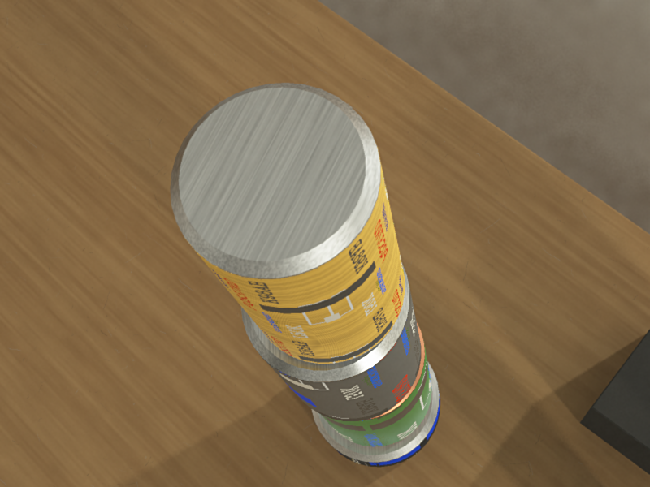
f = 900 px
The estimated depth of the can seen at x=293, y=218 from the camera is 266 mm.
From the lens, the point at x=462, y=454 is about 601 mm away.
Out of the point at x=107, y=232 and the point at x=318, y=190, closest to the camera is the point at x=318, y=190.
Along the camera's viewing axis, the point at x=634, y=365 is 546 mm out.
